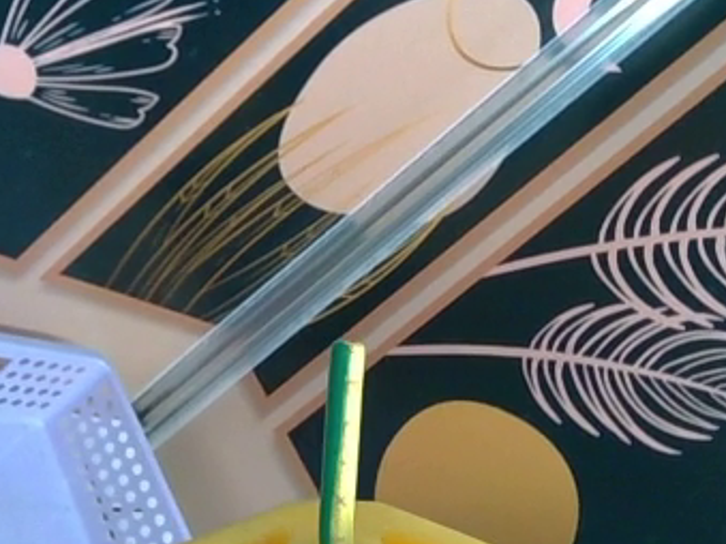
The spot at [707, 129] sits 70 centimetres from the camera.
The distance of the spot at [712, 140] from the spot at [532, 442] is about 29 centimetres.
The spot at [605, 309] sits 71 centimetres from the camera.
